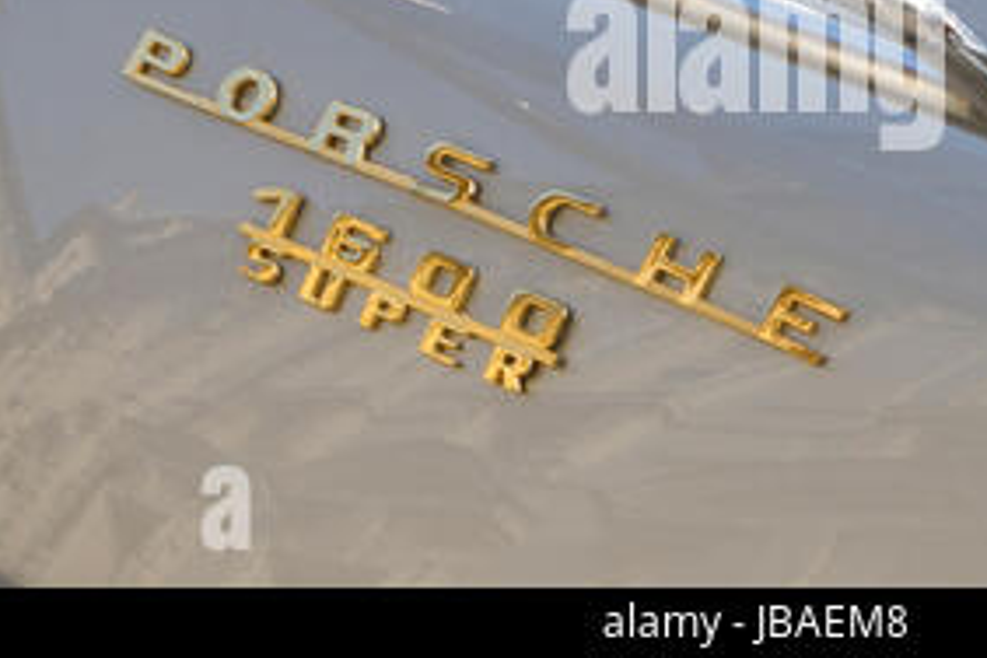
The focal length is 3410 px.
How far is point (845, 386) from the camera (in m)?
0.989
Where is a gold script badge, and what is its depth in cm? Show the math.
Position in the image: (467, 197)
Edge pixels: (131, 57), (824, 358)
Size in pixels = √((824 - 131)² + (358 - 57)²) = 756 px
Actual size ≈ 23.0 cm
Distance = focal length · actual size / size in pixels = 3410 · 23.0 / 756 = 103.7 cm
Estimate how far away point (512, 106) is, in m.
1.042
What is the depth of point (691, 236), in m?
1.011
